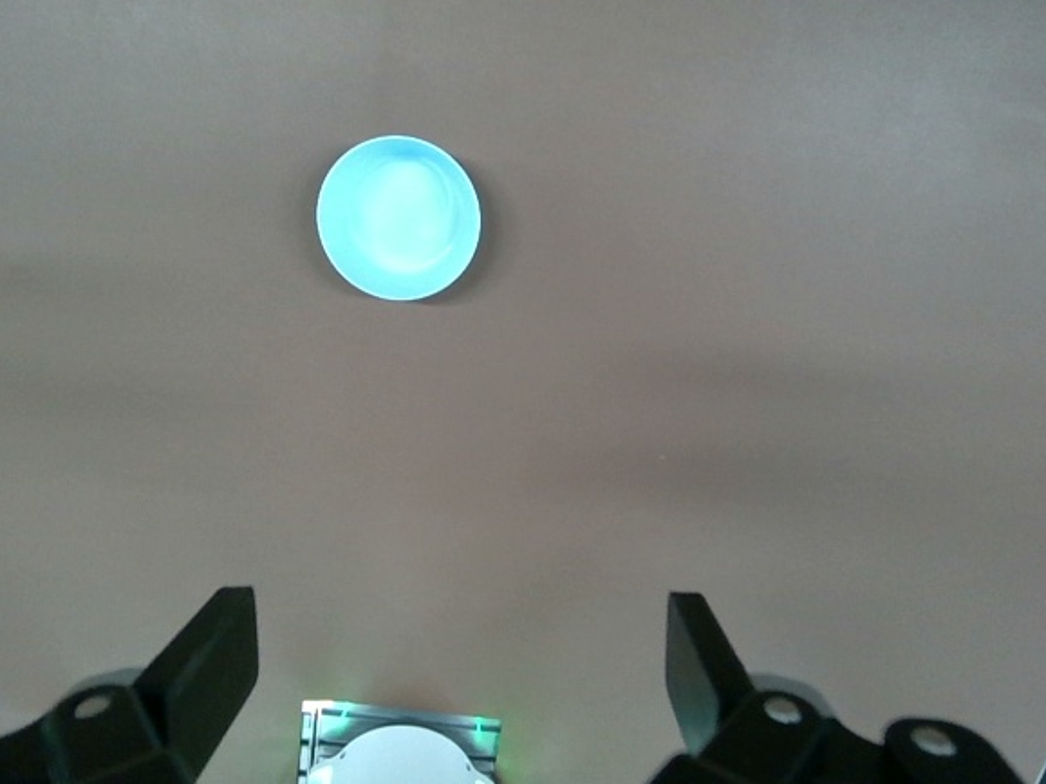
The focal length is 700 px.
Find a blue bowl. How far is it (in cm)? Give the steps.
Location: (398, 215)
Edge pixels: (317, 217), (479, 217)
Apparent size = 479 - 317 = 162 px
Real size: about 12.0 cm
Distance from the camera = focal length * real size / apparent size = 700 * 12.0 / 162 = 51.9 cm
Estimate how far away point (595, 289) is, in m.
0.57
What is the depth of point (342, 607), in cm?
64.3
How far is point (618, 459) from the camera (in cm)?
61.4
